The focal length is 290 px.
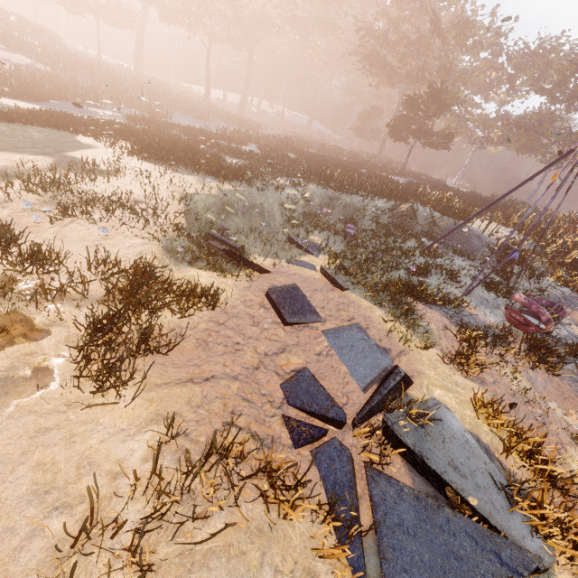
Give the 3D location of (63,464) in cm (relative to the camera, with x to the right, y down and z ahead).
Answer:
(-236, 184, 303)

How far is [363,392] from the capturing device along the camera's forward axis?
17.3 feet

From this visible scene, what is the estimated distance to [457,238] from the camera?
1552 centimetres

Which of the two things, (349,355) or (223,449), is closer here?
(223,449)

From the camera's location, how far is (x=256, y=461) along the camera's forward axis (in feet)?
12.0

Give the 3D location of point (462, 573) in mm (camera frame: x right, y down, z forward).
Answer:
(1764, 2890, 2932)

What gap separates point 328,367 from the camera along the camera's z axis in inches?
221

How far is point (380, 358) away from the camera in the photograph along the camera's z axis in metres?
6.04

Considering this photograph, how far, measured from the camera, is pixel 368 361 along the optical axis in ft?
19.5

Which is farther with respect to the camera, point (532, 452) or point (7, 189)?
point (7, 189)

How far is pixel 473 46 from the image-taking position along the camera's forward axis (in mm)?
35656

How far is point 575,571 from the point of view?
3.56m

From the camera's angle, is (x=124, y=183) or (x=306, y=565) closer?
(x=306, y=565)

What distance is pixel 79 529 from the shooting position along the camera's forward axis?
8.65 feet

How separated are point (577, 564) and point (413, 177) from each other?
36.9 meters

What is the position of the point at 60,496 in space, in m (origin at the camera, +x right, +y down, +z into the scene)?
(-2.22, 2.01, 2.81)

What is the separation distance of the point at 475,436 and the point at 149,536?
16.6 feet

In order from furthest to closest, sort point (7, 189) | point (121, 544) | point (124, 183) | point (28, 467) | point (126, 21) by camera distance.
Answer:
point (126, 21), point (124, 183), point (7, 189), point (28, 467), point (121, 544)

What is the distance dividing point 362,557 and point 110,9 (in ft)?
205

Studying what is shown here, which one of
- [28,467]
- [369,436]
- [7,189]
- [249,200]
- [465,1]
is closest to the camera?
[28,467]

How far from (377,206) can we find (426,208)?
4267 millimetres

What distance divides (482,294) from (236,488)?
10.9 meters

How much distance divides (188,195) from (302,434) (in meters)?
8.29
